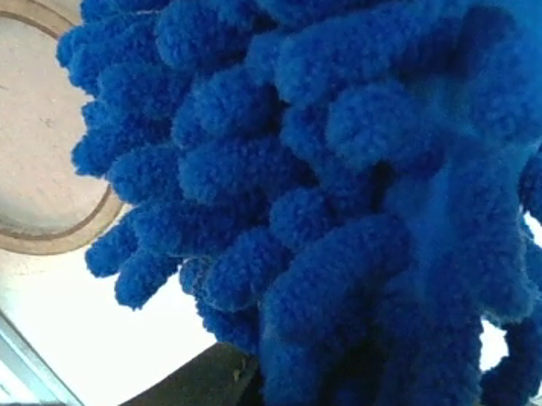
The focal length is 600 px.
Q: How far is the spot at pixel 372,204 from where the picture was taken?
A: approximately 7.6 cm
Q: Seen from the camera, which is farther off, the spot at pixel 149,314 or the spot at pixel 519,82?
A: the spot at pixel 149,314
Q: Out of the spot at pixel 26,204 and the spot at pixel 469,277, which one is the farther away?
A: the spot at pixel 26,204
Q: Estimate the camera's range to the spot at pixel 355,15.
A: approximately 6.9 cm
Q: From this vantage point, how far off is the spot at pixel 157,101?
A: approximately 8.9 cm
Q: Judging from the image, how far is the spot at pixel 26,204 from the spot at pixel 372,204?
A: approximately 19.4 cm
